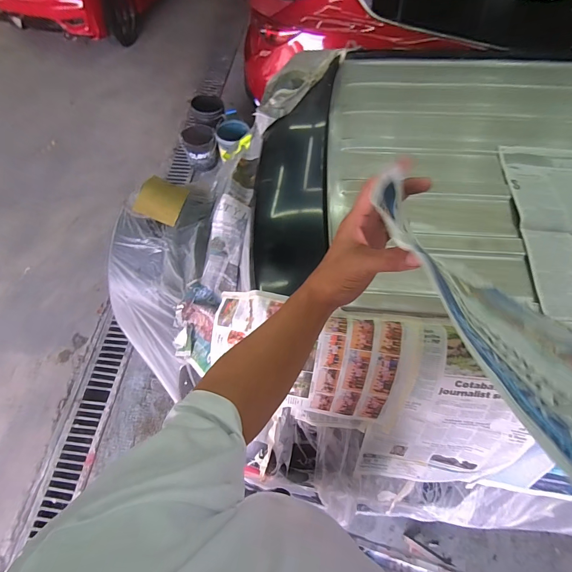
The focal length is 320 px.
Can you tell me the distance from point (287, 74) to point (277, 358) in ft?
3.506

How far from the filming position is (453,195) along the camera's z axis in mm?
810

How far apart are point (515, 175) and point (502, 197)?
0.084 m

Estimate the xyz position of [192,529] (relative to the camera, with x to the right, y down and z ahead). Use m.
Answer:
(-0.060, 0.156, 0.194)

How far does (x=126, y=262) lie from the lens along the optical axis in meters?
1.121

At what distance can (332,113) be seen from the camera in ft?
3.171

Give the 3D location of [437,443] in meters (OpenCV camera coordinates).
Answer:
(0.335, 0.351, 0.695)

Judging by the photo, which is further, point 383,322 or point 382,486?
point 382,486

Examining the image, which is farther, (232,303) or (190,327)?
(190,327)

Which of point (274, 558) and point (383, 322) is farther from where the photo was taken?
point (383, 322)

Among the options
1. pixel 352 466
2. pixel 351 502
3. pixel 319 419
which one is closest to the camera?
pixel 319 419

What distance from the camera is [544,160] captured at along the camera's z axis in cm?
82.0

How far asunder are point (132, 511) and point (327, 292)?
0.247 meters

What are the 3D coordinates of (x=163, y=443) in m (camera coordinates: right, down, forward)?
(-0.111, 0.143, 0.277)

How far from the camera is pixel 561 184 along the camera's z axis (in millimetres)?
782

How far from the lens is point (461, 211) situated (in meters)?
0.787

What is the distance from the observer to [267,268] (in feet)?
2.298

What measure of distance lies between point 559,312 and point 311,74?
3.099 feet

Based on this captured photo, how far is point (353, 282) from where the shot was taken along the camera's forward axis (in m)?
0.330

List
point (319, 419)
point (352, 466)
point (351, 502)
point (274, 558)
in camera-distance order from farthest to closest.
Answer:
point (351, 502)
point (352, 466)
point (319, 419)
point (274, 558)

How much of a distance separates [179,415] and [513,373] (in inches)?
11.78

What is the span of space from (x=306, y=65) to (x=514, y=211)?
0.781 m

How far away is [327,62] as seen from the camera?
111.7cm
